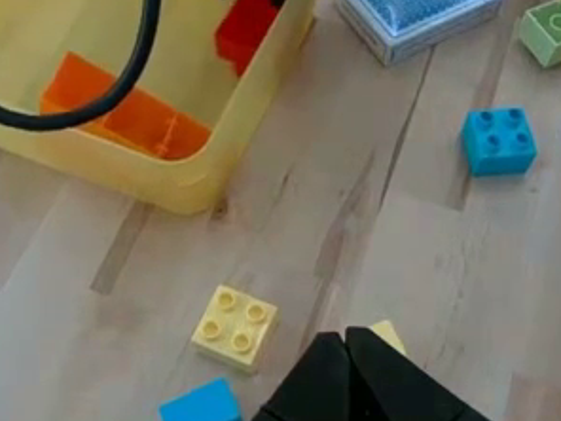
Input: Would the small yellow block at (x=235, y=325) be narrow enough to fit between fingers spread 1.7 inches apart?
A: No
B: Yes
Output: B
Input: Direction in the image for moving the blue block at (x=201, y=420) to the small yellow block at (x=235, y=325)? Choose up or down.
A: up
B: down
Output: A
